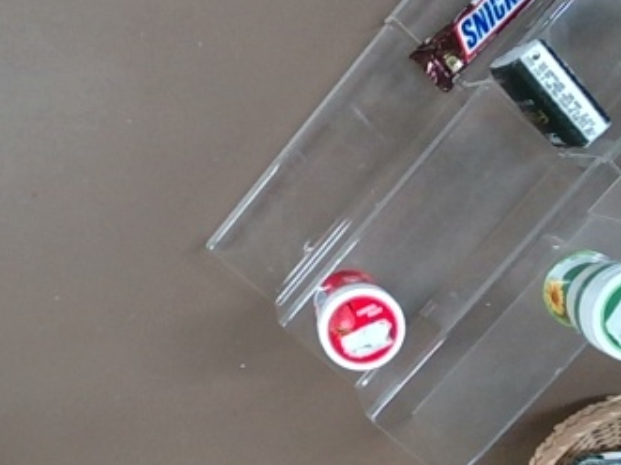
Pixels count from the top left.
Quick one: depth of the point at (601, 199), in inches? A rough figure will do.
23
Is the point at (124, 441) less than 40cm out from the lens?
Nope
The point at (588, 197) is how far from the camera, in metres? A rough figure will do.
0.59
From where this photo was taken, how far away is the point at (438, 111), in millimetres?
609
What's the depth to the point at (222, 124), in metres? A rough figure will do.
0.60
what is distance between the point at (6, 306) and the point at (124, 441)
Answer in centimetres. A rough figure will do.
15
